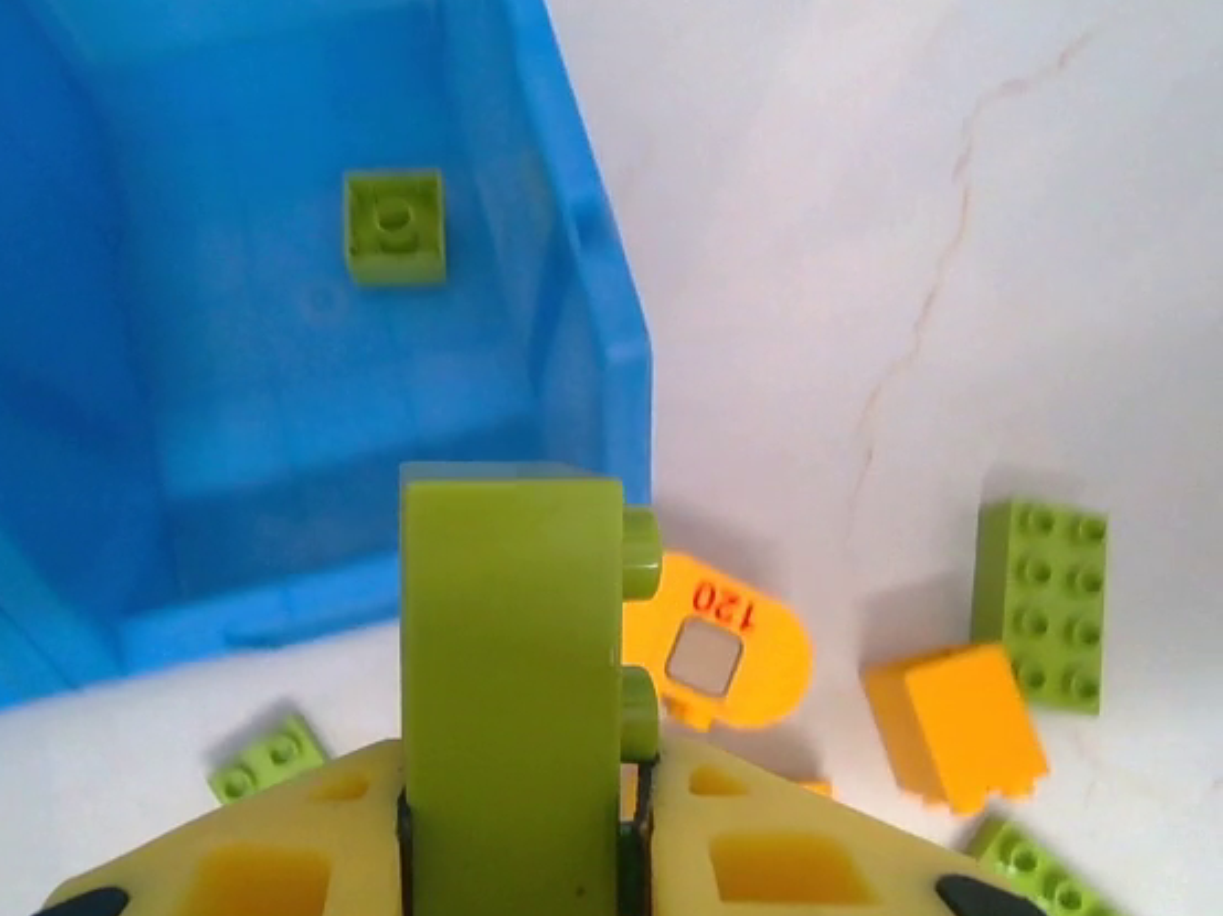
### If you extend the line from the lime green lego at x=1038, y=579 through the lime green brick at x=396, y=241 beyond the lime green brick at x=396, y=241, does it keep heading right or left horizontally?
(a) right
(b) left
(b)

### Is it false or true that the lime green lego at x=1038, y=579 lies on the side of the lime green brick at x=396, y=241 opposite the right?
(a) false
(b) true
(a)

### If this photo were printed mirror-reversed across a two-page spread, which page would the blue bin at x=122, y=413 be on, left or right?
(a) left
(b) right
(b)

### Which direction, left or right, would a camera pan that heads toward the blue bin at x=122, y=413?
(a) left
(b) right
(a)

